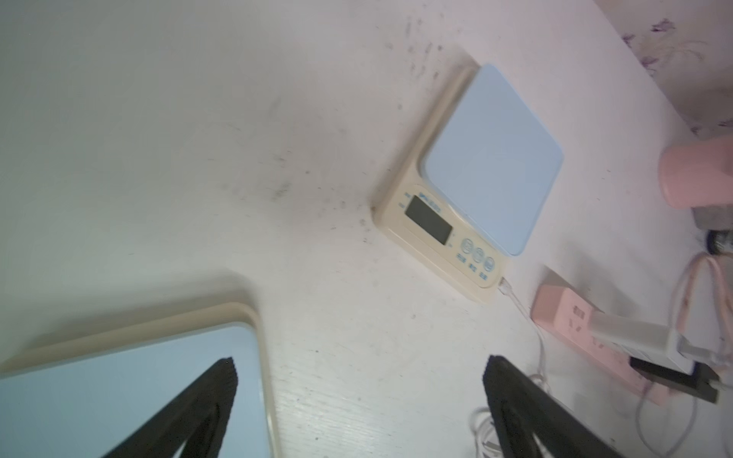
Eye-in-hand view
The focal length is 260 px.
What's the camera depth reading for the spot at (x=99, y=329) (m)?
~0.157 m
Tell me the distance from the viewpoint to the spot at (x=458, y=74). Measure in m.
~0.260 m
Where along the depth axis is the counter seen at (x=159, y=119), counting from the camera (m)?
~0.172 m
